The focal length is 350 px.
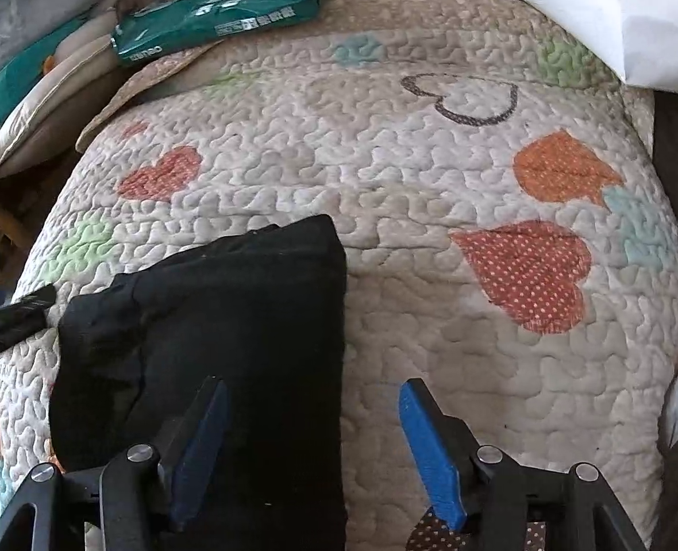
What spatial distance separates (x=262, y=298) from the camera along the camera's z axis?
0.546ft

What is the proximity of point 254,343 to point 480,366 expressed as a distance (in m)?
0.127

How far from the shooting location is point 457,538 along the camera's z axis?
14.1cm

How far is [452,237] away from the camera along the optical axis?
0.744 ft

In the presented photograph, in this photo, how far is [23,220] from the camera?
76.7 centimetres

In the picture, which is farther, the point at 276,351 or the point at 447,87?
the point at 447,87

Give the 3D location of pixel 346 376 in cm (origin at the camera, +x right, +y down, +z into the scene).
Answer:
(0.5, 5.9, 20.0)

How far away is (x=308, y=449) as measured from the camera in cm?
13.9

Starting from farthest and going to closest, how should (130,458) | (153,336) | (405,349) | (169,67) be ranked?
(169,67) → (405,349) → (153,336) → (130,458)

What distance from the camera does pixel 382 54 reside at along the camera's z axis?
14.32 inches

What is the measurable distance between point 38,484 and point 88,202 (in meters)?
0.348

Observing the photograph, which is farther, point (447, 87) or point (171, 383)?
point (447, 87)

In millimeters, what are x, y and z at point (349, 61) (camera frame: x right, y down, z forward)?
(17, -258, 369)

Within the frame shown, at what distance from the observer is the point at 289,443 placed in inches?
5.40

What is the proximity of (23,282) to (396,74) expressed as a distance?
46.9 cm

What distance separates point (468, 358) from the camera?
0.192 m

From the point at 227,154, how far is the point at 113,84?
0.339 metres

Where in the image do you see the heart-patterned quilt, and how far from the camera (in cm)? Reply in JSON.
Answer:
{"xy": [433, 218], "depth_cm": 23.6}
